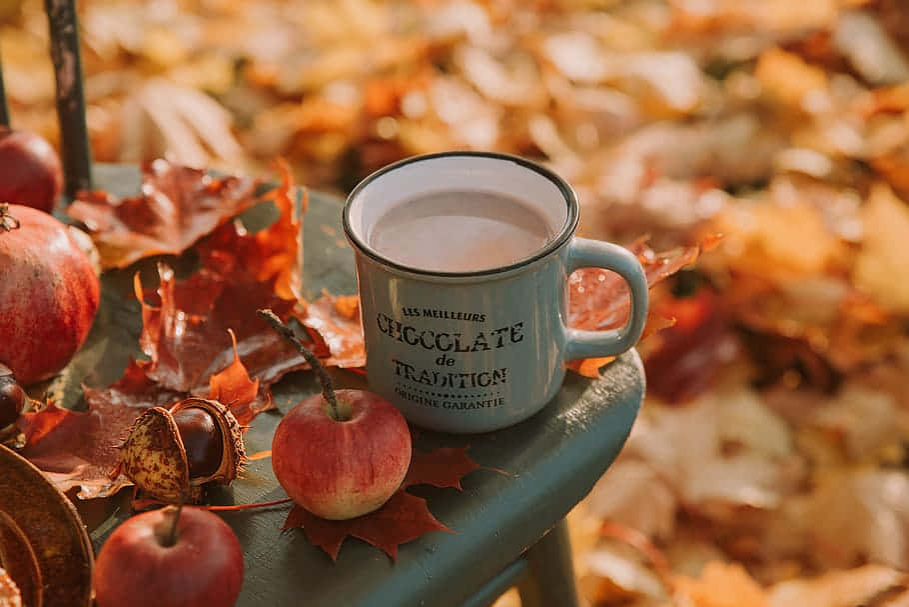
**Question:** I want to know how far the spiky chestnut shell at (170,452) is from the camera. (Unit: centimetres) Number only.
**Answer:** 54.6

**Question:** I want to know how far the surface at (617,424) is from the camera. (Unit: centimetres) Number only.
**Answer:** 62.3

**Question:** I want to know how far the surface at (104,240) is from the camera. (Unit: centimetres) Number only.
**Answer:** 70.4

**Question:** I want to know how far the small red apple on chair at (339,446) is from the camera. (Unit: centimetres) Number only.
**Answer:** 53.8

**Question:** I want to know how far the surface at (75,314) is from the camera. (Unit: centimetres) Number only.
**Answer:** 61.7

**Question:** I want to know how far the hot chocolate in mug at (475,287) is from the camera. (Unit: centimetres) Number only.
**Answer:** 55.4

